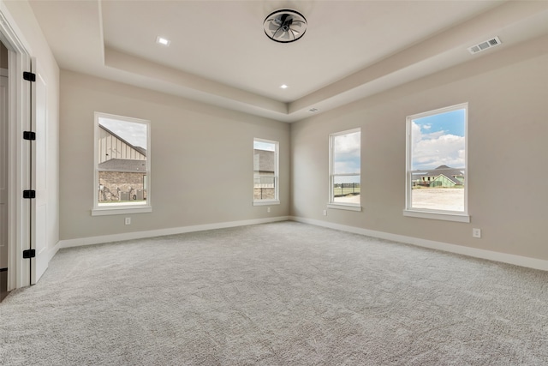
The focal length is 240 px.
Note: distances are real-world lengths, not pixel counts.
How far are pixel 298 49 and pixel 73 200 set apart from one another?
14.1ft

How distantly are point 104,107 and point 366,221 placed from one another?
530 cm

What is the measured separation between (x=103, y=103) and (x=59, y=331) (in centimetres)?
371

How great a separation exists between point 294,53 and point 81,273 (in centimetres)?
412

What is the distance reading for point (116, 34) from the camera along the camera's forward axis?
10.6 ft

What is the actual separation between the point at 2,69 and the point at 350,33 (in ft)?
14.0

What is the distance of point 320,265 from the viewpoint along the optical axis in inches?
119

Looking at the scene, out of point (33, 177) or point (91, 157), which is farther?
point (91, 157)

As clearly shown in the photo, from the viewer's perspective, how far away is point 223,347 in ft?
4.90

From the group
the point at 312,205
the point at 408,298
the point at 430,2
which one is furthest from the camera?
the point at 312,205

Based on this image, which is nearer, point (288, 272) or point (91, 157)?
point (288, 272)

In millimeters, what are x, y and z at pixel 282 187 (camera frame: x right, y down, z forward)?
(229, 121, 6656)

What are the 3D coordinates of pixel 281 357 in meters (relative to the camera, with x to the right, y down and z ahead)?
(0.04, 1.04, 1.41)

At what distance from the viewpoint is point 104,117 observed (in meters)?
4.13

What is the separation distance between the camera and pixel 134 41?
11.2 ft

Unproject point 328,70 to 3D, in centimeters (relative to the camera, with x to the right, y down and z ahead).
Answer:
(99, -204, 430)

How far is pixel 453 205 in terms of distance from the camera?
3705 mm

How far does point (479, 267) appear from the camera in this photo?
9.73 feet

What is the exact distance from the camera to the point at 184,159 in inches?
194

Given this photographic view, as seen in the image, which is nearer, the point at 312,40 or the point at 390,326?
the point at 390,326

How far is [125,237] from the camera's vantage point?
13.9ft

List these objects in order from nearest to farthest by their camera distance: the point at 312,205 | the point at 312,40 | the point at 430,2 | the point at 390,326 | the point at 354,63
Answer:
the point at 390,326 < the point at 430,2 < the point at 312,40 < the point at 354,63 < the point at 312,205

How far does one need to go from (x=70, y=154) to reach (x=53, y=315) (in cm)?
289
